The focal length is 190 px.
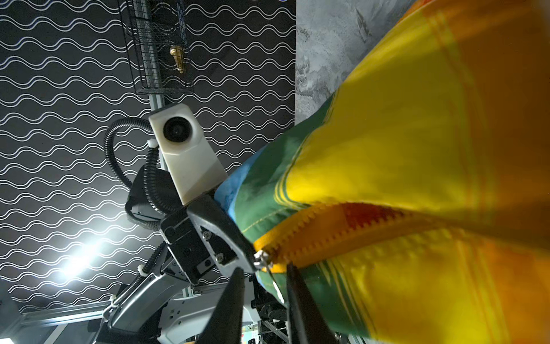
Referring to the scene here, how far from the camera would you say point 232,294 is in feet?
0.241

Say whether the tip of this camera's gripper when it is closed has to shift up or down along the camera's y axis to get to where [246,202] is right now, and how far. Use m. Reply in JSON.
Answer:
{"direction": "up", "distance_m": 0.032}

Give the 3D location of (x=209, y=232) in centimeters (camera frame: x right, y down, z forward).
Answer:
(-4.3, 4.8, 15.0)

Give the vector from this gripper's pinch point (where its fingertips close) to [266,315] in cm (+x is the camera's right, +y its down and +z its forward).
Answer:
(0.3, 20.8, 26.4)

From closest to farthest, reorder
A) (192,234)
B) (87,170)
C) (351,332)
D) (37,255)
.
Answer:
(351,332) < (192,234) < (87,170) < (37,255)

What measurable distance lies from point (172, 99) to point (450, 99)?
60.9 centimetres

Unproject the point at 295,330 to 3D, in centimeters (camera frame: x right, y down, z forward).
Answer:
(1.2, 6.1, 7.7)

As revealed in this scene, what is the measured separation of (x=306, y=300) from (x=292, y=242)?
0.080 ft

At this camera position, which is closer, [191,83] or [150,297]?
[150,297]

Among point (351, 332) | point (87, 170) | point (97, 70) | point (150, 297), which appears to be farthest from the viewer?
point (87, 170)

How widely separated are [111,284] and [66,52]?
2.199ft

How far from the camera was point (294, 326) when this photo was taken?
7.8 centimetres

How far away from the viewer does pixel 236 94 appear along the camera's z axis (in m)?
0.577

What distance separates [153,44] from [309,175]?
60.4cm

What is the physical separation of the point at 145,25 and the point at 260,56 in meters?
0.300

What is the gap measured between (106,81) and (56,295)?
68.2cm

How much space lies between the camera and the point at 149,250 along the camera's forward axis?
0.649 m

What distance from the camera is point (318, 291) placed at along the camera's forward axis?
0.277 feet

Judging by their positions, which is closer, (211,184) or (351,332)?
(351,332)

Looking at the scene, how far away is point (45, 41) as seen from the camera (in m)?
0.473

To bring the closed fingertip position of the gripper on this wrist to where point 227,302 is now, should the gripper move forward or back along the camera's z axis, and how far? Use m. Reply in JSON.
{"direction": "back", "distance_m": 0.024}

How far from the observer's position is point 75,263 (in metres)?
0.619

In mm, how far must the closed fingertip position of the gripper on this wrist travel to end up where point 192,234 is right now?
90

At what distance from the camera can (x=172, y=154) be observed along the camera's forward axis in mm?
156

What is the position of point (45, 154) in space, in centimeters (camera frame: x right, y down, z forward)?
(-60.6, -3.2, 53.0)

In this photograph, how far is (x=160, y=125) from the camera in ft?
0.480
